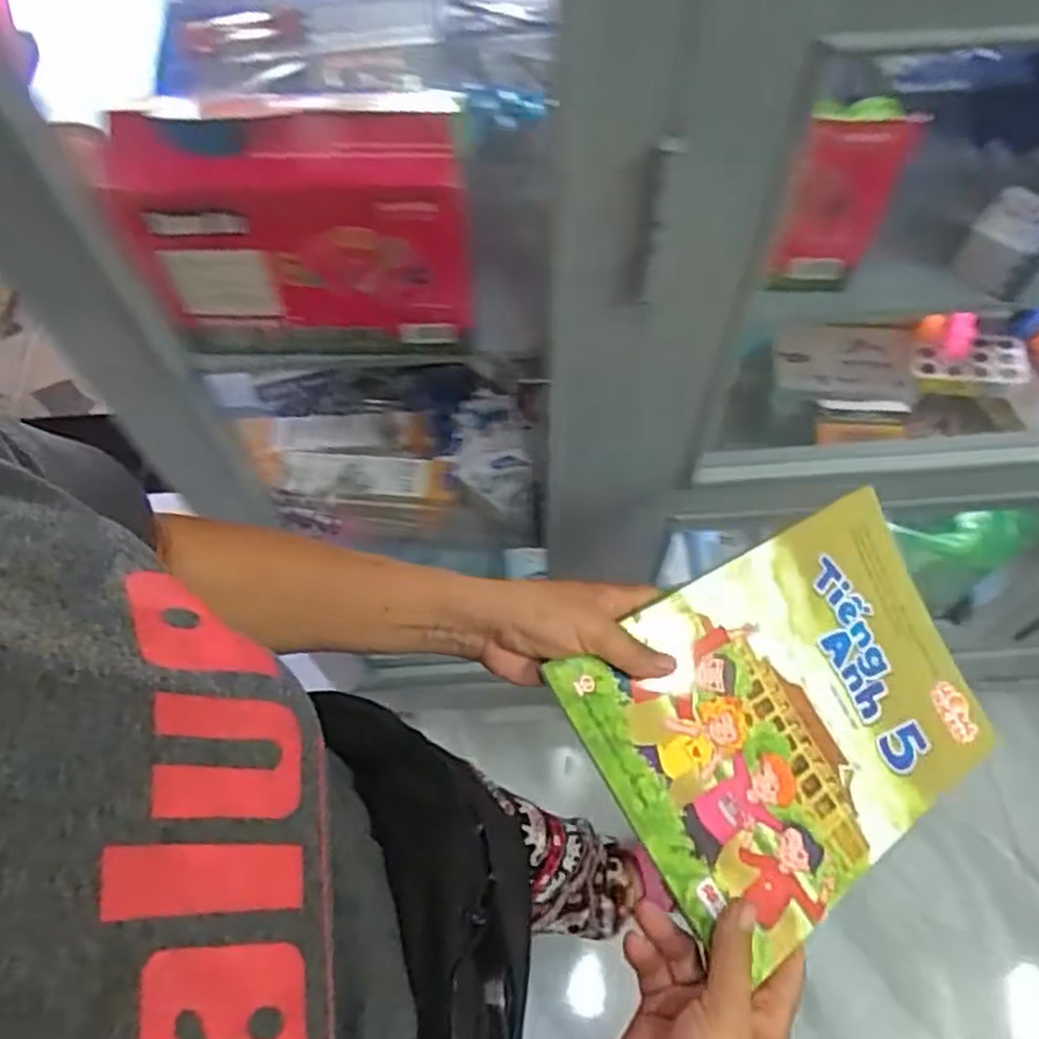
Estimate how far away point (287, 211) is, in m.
0.447
